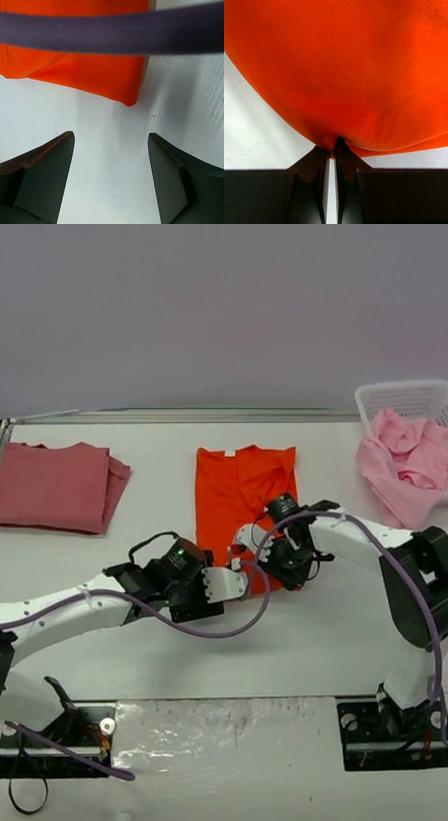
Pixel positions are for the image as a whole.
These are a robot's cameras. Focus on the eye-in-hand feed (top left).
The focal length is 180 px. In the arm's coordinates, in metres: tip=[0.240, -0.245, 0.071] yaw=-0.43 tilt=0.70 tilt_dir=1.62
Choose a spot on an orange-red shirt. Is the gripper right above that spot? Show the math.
Orange-red shirt: at (86, 70)
Going straight down, the gripper lands at: (129, 117)
Offset right in the image ≈ -0.044 m
Offset up in the image ≈ 0.050 m
Image right, in the arm's axes = (cos(yaw), sin(yaw)) = (cos(-0.43), sin(-0.43)) = (0.909, -0.417)
Image up, in the arm's axes = (-sin(yaw), cos(yaw)) = (0.417, 0.909)
Move = offset right × image right + offset up × image up = -0.044 × (0.909, -0.417) + 0.050 × (0.417, 0.909) = (-0.019, 0.064) m
New position = tip + move = (0.240, -0.245) + (-0.019, 0.064) = (0.221, -0.181) m
Length of the move = √((-0.019)² + 0.064²) = 0.067 m
Lined up (within 0.02 m)? 0.067 ≥ 0.02, so no
